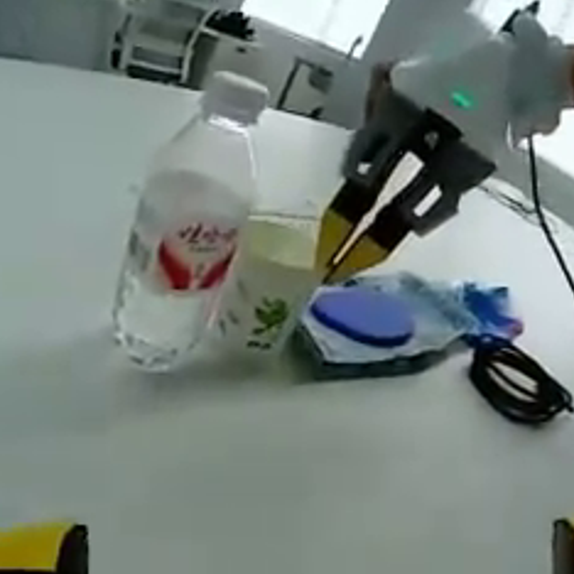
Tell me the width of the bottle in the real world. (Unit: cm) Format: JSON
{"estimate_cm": 5.7}
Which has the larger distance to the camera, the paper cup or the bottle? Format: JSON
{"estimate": "paper cup"}
